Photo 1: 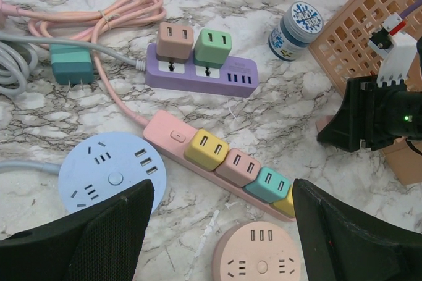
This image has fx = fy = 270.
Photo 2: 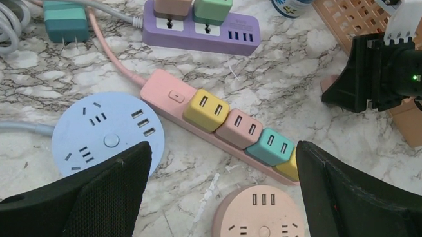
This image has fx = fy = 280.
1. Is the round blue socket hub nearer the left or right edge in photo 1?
Left.
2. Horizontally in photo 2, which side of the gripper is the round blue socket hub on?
Left.
